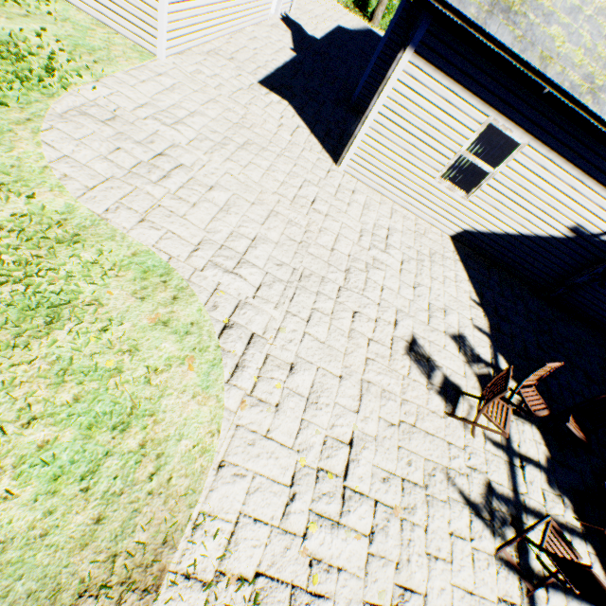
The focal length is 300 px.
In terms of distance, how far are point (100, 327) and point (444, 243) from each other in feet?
25.3

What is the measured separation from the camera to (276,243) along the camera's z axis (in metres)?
5.42

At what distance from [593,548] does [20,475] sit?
302 inches

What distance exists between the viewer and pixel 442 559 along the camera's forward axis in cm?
373

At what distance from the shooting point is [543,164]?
21.2ft

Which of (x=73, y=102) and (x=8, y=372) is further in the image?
(x=73, y=102)

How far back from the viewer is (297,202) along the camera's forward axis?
20.7ft

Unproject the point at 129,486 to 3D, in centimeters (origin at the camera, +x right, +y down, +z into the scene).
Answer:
(-167, 176, 290)

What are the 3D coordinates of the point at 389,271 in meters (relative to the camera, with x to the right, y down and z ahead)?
(1.82, -0.67, 6.36)

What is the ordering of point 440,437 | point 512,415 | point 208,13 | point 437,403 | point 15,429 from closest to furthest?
point 15,429 < point 440,437 < point 437,403 < point 512,415 < point 208,13

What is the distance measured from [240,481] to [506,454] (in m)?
4.44

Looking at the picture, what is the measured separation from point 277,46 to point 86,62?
276 inches

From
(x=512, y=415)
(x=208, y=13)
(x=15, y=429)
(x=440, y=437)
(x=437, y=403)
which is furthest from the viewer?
(x=208, y=13)

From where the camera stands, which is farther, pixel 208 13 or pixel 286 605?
pixel 208 13

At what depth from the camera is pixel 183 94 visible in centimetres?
668

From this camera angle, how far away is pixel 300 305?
16.1 ft

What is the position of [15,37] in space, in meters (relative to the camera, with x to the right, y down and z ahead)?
(-5.21, -4.81, 5.49)

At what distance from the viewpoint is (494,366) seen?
611 centimetres

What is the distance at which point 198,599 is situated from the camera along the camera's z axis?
2691 millimetres

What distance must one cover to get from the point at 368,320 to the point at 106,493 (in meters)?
4.19

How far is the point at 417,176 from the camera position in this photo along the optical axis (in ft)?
24.1

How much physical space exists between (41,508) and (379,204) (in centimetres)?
778
